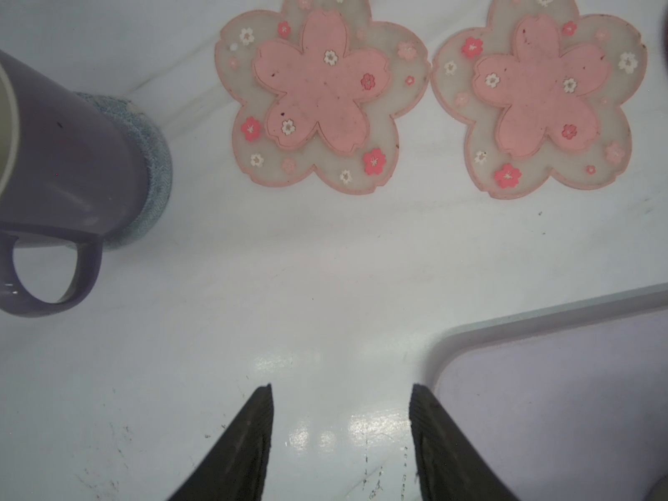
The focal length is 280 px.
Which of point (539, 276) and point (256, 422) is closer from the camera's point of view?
point (256, 422)

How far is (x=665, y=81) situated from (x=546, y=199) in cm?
11.8

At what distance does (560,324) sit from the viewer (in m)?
0.20

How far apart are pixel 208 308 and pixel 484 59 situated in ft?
0.85

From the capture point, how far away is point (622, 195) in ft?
0.64

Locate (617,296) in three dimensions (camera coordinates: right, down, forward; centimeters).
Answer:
(20.4, 3.1, 19.5)

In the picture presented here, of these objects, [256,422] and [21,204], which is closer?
[256,422]

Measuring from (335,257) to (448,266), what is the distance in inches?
3.22

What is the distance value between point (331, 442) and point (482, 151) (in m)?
0.22

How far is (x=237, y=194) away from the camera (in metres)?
0.20

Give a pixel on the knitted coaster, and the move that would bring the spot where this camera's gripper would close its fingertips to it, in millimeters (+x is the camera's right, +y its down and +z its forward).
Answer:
(157, 165), offset (-130, -106, 109)

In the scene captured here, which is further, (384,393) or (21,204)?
(384,393)

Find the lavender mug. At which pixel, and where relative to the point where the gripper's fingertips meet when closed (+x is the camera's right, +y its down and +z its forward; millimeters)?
(68, 173), offset (-131, -83, 42)

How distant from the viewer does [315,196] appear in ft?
0.66

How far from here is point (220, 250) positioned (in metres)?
0.20

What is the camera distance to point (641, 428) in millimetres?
193

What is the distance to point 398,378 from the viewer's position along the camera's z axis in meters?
0.20

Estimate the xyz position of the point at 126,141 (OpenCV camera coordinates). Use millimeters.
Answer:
(-135, -67, 186)

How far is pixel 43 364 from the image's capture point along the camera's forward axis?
8.26 inches
